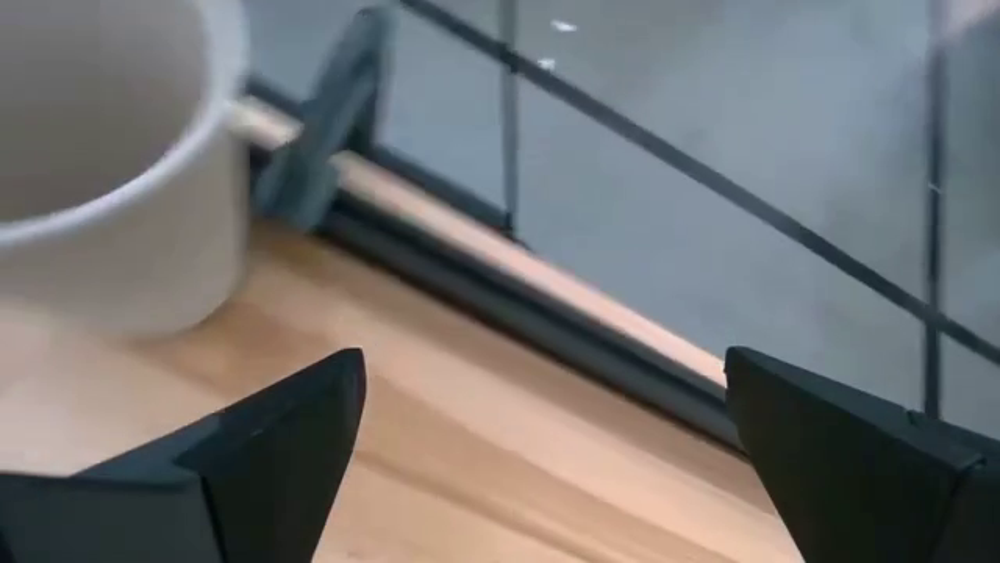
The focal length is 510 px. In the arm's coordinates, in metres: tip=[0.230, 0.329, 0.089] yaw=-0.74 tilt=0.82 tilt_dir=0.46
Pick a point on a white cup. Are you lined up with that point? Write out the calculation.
White cup: pixel (122, 166)
Where the gripper would land if it went straight down: (440, 430)
Offset right in the image ≈ -0.126 m
Offset up in the image ≈ 0.088 m
Image right, in the arm's axes = (cos(yaw), sin(yaw)) = (cos(-0.74), sin(-0.74)) = (0.738, -0.674)
Image up, in the arm's axes = (-sin(yaw), cos(yaw)) = (0.674, 0.738)
Move = offset right × image right + offset up × image up = -0.126 × (0.738, -0.674) + 0.088 × (0.674, 0.738) = (-0.034, 0.150) m
New position = tip + move = (0.230, 0.329) + (-0.034, 0.150) = (0.196, 0.479) m
Length of the move = √((-0.034)² + 0.150²) = 0.154 m
Lined up (within 0.02 m)? 0.154 ≥ 0.02, so no
